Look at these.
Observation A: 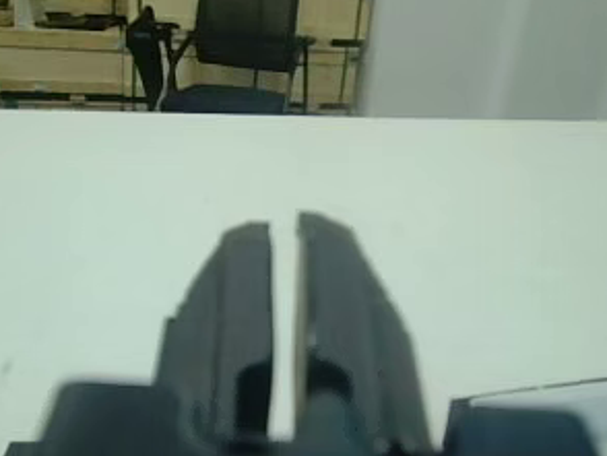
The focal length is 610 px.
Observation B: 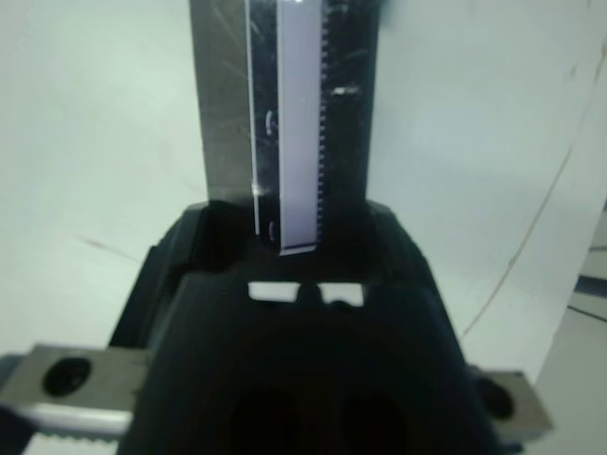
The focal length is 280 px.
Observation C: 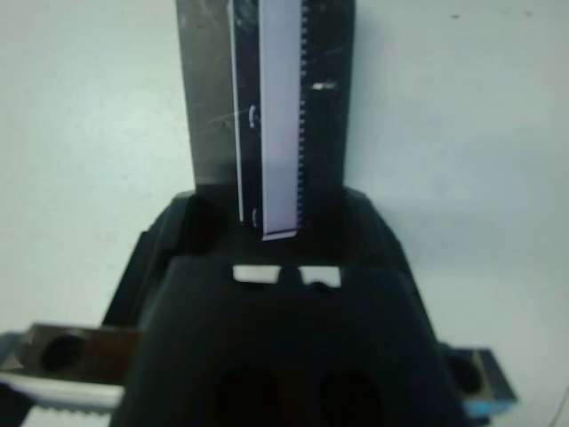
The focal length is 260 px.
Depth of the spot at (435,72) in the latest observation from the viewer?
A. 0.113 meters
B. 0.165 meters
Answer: A. 0.113 meters
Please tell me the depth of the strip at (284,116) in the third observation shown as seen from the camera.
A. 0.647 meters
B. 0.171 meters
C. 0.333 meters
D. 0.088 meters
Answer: D. 0.088 meters
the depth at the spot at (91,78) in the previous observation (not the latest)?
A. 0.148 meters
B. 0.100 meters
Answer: A. 0.148 meters
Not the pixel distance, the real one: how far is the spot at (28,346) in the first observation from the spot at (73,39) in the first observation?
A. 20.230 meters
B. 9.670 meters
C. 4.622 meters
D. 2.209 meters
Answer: D. 2.209 meters
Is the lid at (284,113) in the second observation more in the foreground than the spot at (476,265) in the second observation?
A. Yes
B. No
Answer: A. Yes
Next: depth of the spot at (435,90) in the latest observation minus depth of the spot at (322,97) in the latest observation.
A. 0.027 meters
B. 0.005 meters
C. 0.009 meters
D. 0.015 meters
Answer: A. 0.027 meters
